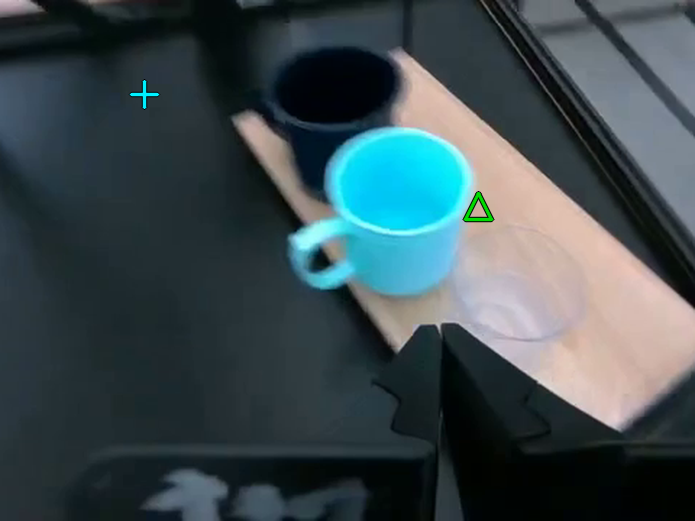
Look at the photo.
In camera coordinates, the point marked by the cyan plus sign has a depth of 546 millimetres.
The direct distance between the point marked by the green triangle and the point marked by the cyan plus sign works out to 396 millimetres.
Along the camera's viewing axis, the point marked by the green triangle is 385 millimetres out.
